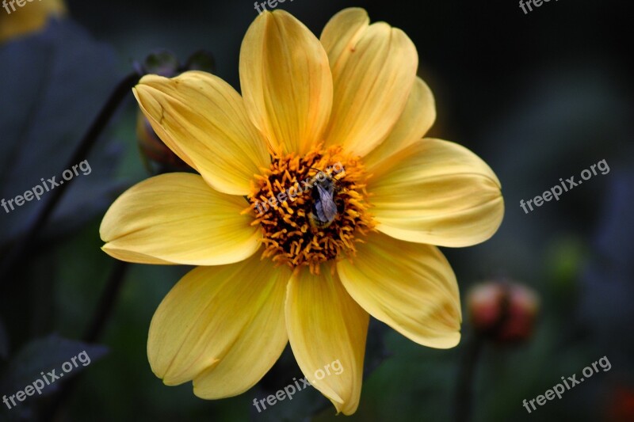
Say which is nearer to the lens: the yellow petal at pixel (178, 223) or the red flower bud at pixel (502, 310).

yellow petal

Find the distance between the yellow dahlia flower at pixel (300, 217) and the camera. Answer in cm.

26.1

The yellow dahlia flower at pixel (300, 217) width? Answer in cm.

9.1

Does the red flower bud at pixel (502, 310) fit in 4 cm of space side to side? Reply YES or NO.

YES

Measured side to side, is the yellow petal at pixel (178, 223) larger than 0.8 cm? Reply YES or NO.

YES

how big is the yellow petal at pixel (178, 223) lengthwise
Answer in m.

0.033

